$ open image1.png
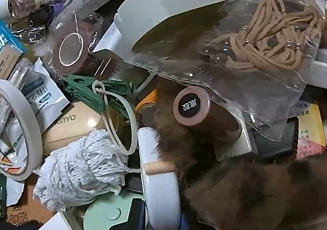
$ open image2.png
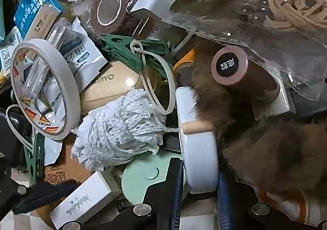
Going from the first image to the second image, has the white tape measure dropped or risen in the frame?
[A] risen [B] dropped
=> A
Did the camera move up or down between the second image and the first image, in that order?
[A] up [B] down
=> A
